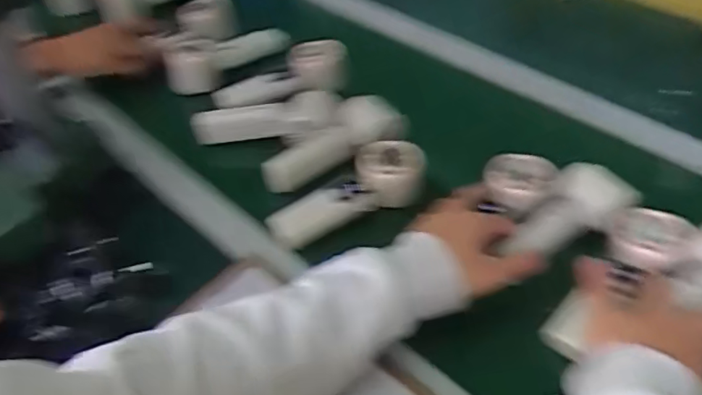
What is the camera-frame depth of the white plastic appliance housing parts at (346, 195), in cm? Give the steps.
Edges: (264, 222), (426, 156)
Physical span across the line of sight ≈ 19.1 cm
Span in the image = √((426 − 264)² + (222 − 156)²) = 175 px
Focal length ≈ 540 px
Distance = focal length × physical span ÷ span in the image = 540 × 19.1 ÷ 175 = 58.9 cm
